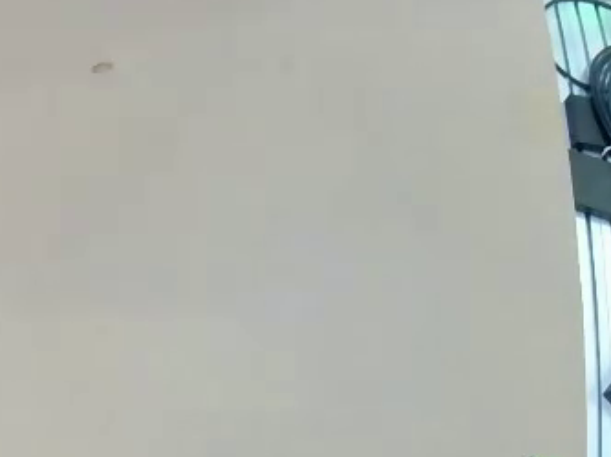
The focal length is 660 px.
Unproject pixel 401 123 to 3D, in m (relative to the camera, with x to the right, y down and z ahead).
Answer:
(0.070, -0.077, 0.476)

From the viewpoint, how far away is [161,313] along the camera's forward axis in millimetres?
411

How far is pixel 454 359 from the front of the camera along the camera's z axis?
0.416 m

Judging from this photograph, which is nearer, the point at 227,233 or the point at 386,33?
the point at 227,233

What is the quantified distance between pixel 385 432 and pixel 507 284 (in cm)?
13.3

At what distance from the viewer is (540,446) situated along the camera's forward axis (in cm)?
40.0

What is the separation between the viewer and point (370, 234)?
0.442 m

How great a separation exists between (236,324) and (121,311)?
0.245ft

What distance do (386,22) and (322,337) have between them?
0.259 metres

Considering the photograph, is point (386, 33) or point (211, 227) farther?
point (386, 33)

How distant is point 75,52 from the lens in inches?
18.84

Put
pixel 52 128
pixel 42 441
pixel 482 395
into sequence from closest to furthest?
pixel 42 441
pixel 482 395
pixel 52 128

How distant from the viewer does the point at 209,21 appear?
0.498 metres

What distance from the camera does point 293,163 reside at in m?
0.457

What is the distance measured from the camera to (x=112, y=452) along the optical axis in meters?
0.376

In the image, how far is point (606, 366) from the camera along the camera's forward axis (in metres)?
0.578

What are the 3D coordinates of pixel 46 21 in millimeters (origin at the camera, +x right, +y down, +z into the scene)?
(-205, -170, 488)

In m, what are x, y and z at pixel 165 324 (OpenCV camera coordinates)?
(-0.088, 0.060, 0.408)

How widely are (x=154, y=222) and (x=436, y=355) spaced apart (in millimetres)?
204

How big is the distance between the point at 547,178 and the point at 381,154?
128 millimetres

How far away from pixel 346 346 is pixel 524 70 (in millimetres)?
271

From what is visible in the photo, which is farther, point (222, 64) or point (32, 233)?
point (222, 64)

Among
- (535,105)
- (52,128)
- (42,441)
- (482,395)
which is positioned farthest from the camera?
(535,105)
